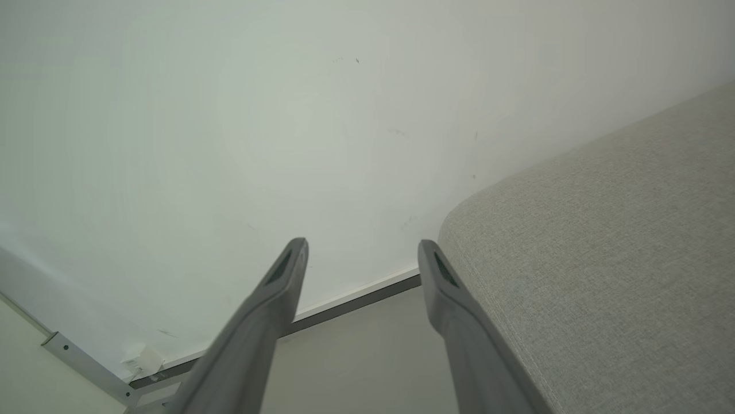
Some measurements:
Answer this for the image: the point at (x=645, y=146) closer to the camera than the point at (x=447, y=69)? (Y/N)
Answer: Y
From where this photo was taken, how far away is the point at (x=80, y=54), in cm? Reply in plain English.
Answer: Depth: 53 centimeters.
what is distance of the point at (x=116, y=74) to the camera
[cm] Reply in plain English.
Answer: 55 centimeters, roughly.
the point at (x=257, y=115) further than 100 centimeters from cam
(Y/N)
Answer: N
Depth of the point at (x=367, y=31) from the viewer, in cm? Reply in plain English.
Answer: It's about 53 centimeters away.
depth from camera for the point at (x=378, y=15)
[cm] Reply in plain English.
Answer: It's about 52 centimeters away.
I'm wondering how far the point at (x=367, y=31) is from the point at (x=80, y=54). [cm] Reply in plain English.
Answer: Straight line: 58 centimeters.
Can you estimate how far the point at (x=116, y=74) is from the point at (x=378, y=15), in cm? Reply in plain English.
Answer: Close to 54 centimeters.
